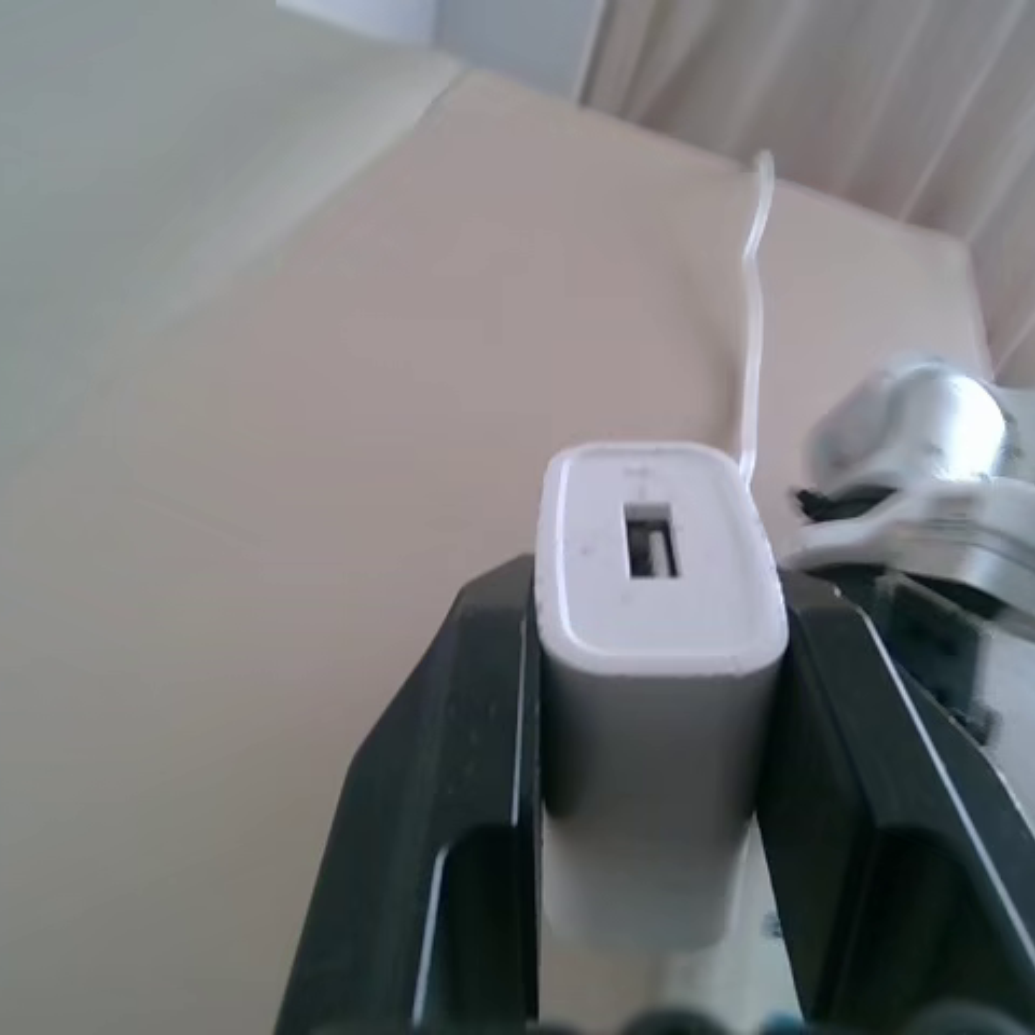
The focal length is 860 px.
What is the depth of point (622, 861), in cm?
8.6
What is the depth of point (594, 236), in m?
0.485
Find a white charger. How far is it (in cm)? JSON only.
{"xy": [654, 576], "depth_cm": 8.2}
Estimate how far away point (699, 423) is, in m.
0.396
